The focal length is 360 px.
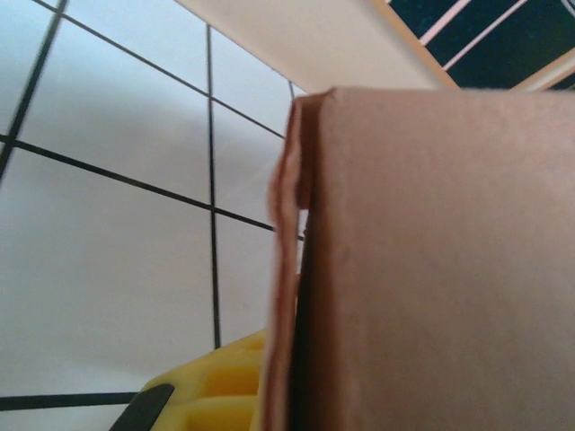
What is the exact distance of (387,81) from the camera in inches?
17.02

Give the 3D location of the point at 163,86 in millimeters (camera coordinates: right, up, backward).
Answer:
(-80, 86, -233)

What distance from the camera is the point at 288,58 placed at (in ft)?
1.262

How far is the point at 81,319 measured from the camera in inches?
5.32

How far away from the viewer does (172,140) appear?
21.5 centimetres

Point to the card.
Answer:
[431, 260]

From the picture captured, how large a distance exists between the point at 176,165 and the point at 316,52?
0.254 meters

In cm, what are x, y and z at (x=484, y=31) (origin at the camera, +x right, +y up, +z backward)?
(22.5, 21.0, -39.8)

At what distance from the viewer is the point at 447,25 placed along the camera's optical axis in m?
0.386

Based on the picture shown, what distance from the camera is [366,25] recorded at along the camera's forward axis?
37.1cm

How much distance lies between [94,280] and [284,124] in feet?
0.726

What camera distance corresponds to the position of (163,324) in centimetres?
15.6

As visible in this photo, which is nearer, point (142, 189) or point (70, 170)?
point (70, 170)

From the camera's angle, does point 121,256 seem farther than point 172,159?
No

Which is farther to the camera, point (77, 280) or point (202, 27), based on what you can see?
point (202, 27)

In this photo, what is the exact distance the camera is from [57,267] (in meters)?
0.138

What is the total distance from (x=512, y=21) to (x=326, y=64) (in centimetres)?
21.3

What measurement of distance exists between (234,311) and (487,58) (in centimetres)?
44.0
